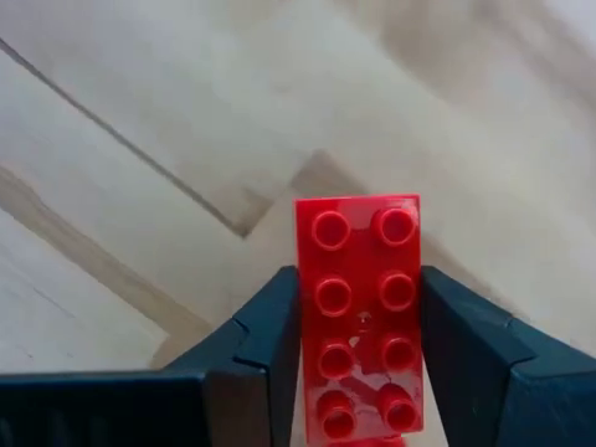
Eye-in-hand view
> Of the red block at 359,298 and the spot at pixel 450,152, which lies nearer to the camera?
The red block at 359,298 is closer.
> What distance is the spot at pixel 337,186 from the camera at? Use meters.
It's roughly 0.153 m from the lens.
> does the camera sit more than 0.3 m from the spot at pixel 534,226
no
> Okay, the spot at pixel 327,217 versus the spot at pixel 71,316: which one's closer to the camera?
It looks like the spot at pixel 327,217 is nearer.
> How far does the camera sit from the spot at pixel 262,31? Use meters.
Roughly 0.153 m.
